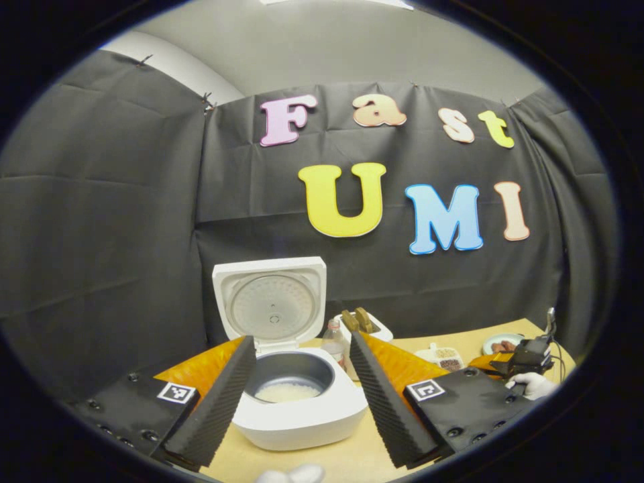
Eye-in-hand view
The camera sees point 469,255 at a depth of 80.5 centimetres.
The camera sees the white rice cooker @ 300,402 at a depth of 29.0 centimetres.
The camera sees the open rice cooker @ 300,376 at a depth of 50.6 centimetres.
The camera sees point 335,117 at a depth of 90.3 centimetres.
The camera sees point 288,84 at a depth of 215.4 centimetres.
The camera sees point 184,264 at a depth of 83.3 centimetres.
